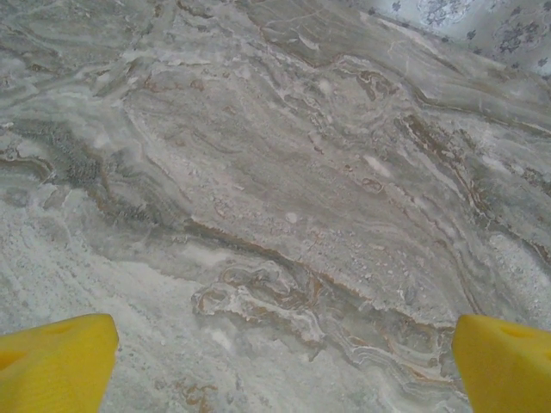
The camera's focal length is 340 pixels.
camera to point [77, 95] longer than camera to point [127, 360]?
Yes.
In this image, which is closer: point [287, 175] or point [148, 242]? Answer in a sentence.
Pretty sure it's point [148, 242].
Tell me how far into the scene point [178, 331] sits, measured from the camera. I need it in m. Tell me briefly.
Looks like 0.240 meters.
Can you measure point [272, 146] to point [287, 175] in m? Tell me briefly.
~0.034 meters
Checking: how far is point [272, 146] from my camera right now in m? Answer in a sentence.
Point [272, 146] sits about 0.329 meters away.
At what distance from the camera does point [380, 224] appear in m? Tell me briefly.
Estimated at 0.319 meters.
